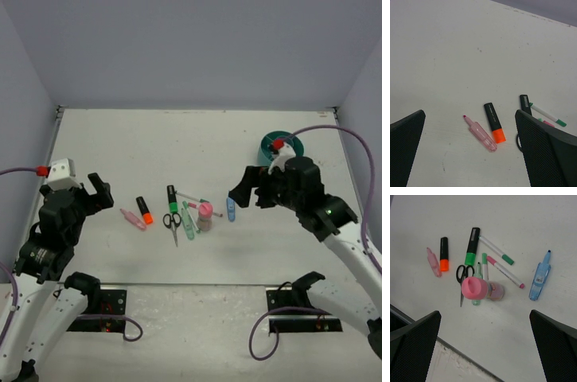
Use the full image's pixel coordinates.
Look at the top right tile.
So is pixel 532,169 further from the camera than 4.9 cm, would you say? Yep.
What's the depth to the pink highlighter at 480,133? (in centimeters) ~36.7 cm.
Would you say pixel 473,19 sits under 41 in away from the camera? Yep.
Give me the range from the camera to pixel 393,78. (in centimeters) ~37.2 cm.
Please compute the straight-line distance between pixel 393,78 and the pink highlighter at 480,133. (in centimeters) ~25.9 cm.
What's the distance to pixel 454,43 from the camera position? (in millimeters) ~456 mm.
